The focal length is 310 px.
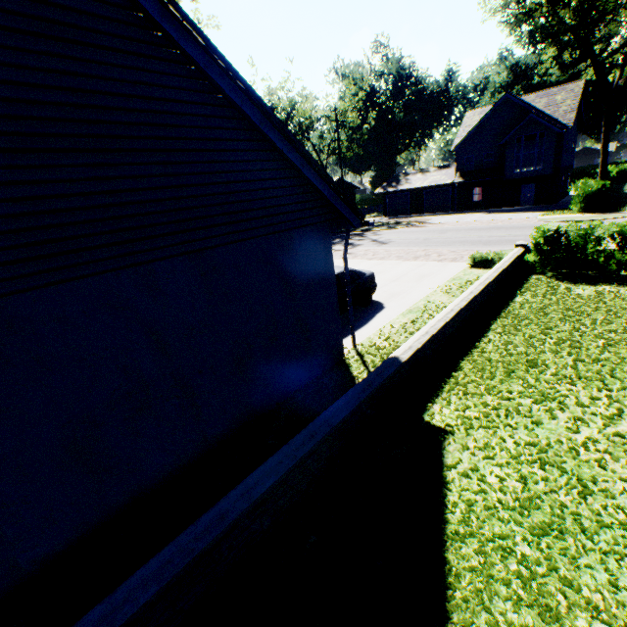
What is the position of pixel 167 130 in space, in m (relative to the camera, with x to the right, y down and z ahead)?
(-2.06, -2.57, 4.41)

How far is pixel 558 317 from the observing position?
338 inches

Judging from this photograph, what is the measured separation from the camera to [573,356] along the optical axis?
694 centimetres

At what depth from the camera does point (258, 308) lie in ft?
19.7

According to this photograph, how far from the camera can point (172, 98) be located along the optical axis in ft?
14.5

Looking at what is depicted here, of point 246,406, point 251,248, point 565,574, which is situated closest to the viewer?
point 565,574

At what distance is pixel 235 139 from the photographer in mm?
5195

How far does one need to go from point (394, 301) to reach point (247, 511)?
9372 millimetres

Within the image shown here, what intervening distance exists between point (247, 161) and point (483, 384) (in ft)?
20.5

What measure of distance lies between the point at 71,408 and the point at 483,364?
24.7 ft

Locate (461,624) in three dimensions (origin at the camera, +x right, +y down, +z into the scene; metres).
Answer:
(1.43, 3.00, 3.03)

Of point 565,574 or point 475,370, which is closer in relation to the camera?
point 565,574

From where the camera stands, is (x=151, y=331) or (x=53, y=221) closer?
(x=53, y=221)

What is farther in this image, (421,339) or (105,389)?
(421,339)

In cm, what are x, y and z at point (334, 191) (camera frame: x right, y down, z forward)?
(44, -253, 650)

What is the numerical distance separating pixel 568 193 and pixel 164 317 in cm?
5021

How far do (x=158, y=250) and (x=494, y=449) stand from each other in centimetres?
591

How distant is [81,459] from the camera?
13.8ft

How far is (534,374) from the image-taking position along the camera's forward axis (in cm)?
649

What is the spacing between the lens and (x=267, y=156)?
5703 millimetres

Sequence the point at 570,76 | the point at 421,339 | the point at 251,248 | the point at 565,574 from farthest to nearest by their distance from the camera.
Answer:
1. the point at 570,76
2. the point at 421,339
3. the point at 251,248
4. the point at 565,574

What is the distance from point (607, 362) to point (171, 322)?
8468 mm

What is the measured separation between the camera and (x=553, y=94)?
32750 mm
